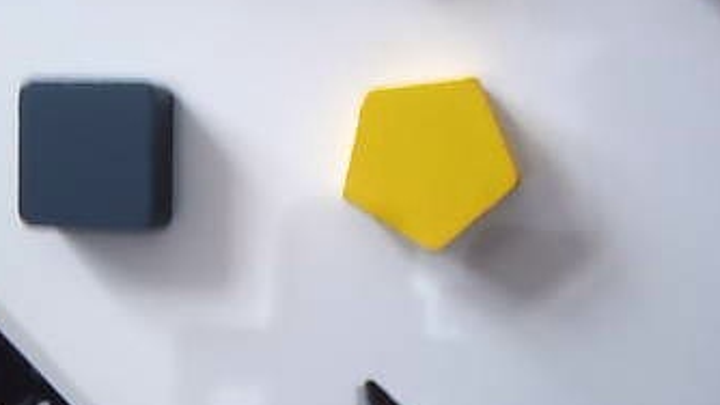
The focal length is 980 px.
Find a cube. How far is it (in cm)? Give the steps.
Position in the image: (91, 138)
Endpoints: (20, 155), (171, 155)
Span in pixels = 171 - 20 = 151 px
Real span ≈ 3.4 cm
Distance = focal length · real span / span in pixels = 980 · 3.4 / 151 = 22.1 cm
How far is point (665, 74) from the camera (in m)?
0.20
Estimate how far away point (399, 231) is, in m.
0.21
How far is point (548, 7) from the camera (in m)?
0.20
